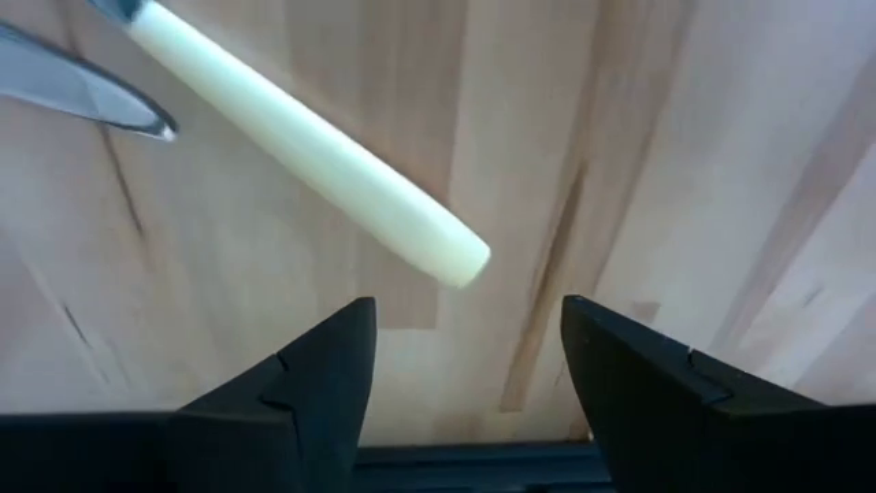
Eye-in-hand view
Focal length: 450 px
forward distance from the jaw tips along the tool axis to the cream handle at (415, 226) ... 0.027 metres.
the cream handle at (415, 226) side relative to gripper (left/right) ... Left.
